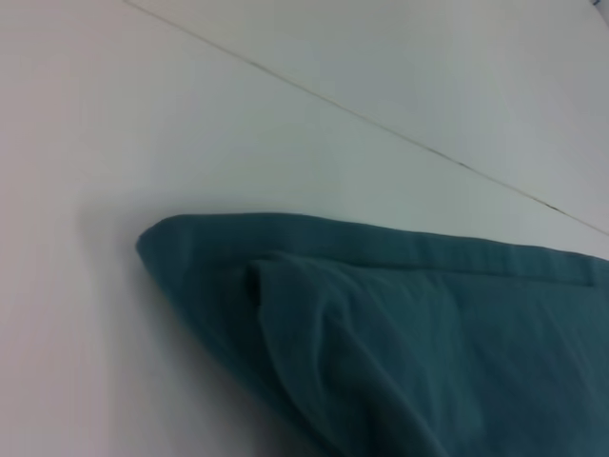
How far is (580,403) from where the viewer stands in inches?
13.56

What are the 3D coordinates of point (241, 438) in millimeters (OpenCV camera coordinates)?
(-20, 72, 204)

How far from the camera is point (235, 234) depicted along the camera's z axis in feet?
0.797

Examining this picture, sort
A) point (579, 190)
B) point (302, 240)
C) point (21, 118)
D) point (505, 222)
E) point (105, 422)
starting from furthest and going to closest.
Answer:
point (579, 190) → point (505, 222) → point (302, 240) → point (21, 118) → point (105, 422)

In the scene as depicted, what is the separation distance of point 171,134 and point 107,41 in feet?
0.167

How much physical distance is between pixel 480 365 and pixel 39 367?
0.731 feet

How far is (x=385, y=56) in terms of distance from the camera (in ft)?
1.389

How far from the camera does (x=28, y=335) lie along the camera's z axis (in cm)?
17.7

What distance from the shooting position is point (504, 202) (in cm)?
42.4

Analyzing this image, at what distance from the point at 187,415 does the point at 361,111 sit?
230 millimetres

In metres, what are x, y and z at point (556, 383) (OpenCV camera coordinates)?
(0.149, 0.087, 0.338)

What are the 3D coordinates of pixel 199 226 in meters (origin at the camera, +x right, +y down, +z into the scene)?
(-0.040, -0.003, 0.232)

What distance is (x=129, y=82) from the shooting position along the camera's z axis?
0.255 meters

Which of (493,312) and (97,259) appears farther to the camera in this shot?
(493,312)

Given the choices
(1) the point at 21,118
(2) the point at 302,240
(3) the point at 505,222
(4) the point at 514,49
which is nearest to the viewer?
(1) the point at 21,118

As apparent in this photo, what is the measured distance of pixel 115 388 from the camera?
0.608ft

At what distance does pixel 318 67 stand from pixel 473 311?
0.567 ft

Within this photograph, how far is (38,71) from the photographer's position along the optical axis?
228 millimetres

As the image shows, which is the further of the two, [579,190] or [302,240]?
[579,190]

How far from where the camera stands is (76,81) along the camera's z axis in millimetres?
237

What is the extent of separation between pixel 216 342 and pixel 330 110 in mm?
177

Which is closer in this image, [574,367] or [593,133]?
[574,367]

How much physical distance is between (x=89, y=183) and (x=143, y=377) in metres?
0.075
